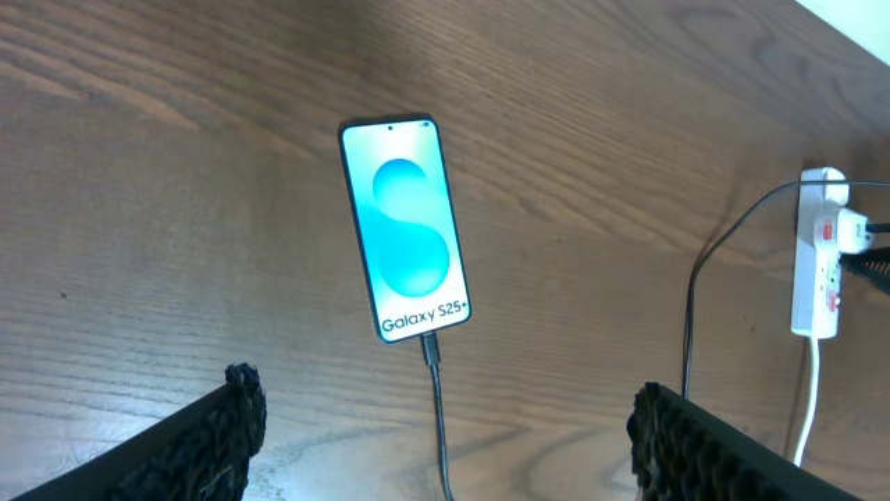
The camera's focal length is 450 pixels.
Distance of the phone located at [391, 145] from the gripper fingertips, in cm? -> around 25.8 cm
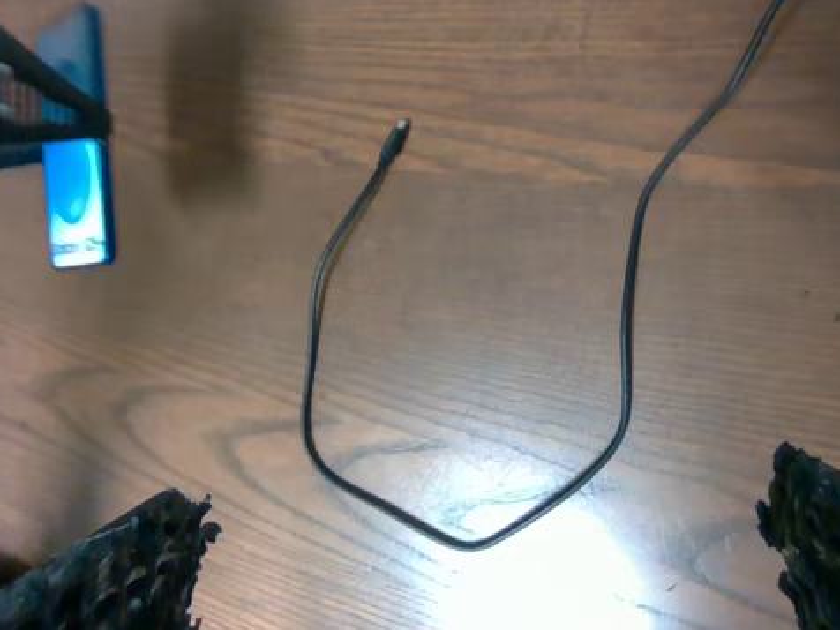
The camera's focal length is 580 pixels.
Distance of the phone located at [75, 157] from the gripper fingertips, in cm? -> around 36.5 cm
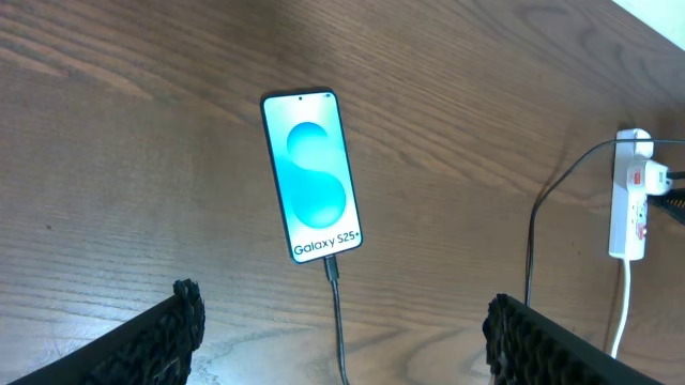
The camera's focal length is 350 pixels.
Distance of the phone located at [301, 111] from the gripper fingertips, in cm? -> around 25.8 cm
